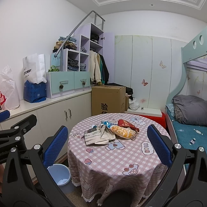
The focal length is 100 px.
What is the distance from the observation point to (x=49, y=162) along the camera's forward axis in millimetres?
63

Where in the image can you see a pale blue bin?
(59, 176)

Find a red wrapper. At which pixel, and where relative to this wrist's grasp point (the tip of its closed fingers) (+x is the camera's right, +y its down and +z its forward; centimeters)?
(125, 123), offset (11.0, 8.0, 38.1)

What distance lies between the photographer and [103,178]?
0.294 meters

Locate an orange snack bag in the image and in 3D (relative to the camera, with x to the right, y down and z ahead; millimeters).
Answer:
[123,131], at (98, 139, 461)

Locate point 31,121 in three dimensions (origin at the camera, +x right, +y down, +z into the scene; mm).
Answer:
(-109, 29, 117)

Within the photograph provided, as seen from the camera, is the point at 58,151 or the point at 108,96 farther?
the point at 108,96

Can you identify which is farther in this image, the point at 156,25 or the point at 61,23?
the point at 156,25

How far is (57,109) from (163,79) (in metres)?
1.811

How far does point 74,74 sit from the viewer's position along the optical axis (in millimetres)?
1218

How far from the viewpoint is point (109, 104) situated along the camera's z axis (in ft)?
4.564

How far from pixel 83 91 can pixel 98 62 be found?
23.13 inches

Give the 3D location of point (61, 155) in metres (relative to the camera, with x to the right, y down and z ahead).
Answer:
(-0.532, 0.656, 1.038)

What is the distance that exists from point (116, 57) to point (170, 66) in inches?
43.28

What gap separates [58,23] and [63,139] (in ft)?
5.844

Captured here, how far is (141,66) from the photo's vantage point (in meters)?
1.695

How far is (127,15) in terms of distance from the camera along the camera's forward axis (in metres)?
1.468

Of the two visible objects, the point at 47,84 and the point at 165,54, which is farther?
the point at 165,54

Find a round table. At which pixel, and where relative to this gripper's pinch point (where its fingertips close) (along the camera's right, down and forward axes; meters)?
[122, 160], offset (0.066, 0.196, 0.198)

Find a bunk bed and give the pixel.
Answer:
(202, 137)

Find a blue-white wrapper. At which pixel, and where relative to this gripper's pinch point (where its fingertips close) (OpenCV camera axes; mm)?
(108,123), offset (20, 78, 386)

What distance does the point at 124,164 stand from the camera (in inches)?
12.16

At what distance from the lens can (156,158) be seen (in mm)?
315
